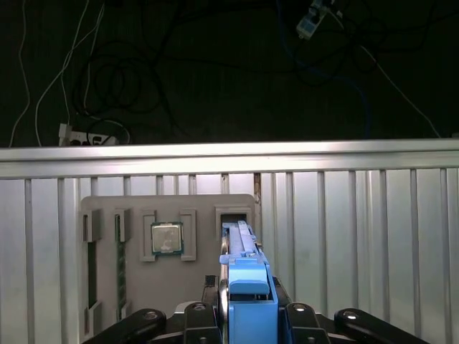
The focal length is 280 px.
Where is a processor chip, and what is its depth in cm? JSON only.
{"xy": [165, 238], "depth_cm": 32.6}
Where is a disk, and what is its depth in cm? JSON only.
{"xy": [241, 239], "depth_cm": 19.1}
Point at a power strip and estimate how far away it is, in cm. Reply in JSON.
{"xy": [83, 136], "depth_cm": 114.7}
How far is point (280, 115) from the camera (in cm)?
119.2
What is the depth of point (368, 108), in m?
1.207
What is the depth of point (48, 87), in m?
1.170
